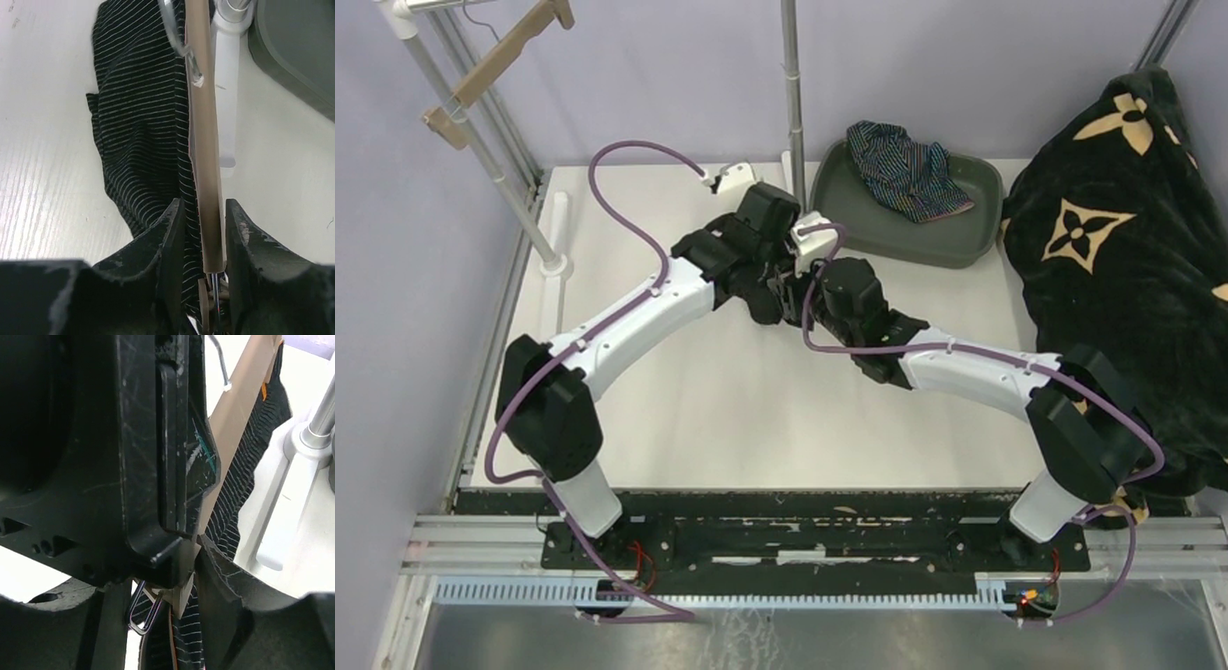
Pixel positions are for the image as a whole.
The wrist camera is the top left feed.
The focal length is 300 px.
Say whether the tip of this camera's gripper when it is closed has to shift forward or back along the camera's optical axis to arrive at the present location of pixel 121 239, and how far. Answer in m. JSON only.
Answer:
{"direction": "forward", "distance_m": 0.179}

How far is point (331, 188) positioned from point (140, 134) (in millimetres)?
264

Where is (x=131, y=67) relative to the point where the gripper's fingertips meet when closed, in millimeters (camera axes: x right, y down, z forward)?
(-51, -109, 130)

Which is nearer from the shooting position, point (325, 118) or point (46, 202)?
point (46, 202)

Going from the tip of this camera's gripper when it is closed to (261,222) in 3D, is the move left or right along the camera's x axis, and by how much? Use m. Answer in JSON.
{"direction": "right", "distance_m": 0.096}

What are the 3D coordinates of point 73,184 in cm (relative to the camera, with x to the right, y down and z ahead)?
(-9.3, 1.7, 32.0)

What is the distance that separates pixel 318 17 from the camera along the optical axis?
367 millimetres

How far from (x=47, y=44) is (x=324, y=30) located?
33.1cm

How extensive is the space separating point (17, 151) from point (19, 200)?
1.88 inches

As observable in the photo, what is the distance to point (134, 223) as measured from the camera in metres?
0.300

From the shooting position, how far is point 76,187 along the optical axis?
0.320 meters

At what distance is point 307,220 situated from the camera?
367mm

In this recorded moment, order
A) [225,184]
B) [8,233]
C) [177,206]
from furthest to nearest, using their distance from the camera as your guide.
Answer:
[225,184] → [8,233] → [177,206]

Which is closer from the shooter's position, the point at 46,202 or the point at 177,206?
the point at 177,206

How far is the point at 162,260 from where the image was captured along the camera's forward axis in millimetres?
81

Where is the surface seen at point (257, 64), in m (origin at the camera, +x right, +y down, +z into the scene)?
(0.108, -0.123, 0.349)

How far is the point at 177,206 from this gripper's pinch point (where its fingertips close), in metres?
0.020

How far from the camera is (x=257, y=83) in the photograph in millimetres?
355

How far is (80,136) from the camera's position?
321 millimetres

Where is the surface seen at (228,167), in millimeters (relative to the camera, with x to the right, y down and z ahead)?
(66, 0, 318)

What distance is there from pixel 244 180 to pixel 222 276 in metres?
0.219

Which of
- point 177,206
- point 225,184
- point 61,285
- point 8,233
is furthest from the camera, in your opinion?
point 225,184

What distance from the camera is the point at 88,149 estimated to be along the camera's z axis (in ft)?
1.056

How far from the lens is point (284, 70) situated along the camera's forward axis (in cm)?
30.1

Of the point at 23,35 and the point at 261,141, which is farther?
the point at 261,141

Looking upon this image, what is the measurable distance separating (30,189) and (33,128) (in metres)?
0.059
